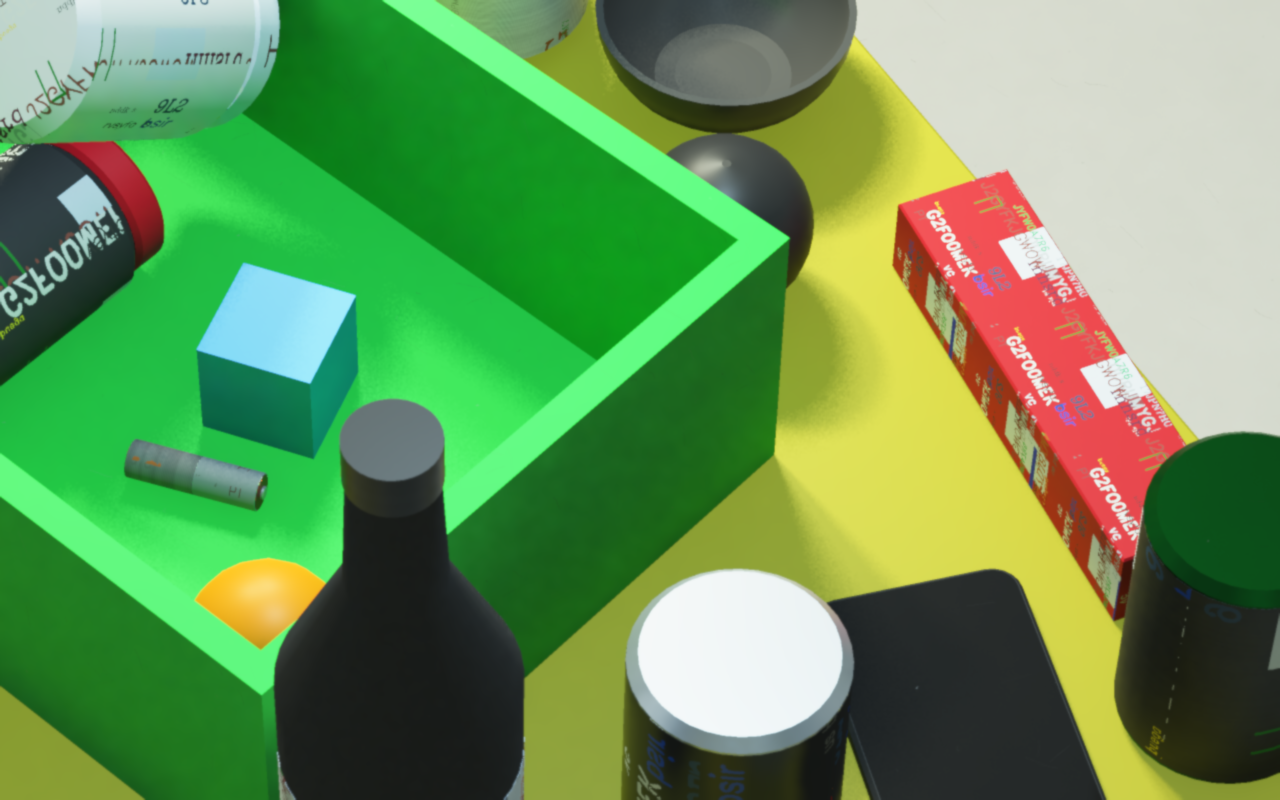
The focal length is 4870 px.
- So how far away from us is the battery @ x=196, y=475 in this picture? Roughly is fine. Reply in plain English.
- About 1.7 m from the camera.
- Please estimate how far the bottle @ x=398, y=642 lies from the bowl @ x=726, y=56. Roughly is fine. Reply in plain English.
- approx 0.5 m
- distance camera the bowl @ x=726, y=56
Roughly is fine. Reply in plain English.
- That's 1.9 m.
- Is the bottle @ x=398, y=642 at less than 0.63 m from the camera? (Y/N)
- N
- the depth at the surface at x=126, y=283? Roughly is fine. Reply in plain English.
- The surface at x=126, y=283 sits about 1.8 m away.
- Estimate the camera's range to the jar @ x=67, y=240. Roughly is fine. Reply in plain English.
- Approximately 1.7 m.
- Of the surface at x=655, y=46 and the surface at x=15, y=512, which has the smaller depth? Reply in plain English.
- The surface at x=15, y=512, by the look of it.
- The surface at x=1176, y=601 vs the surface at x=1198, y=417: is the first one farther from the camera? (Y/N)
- N
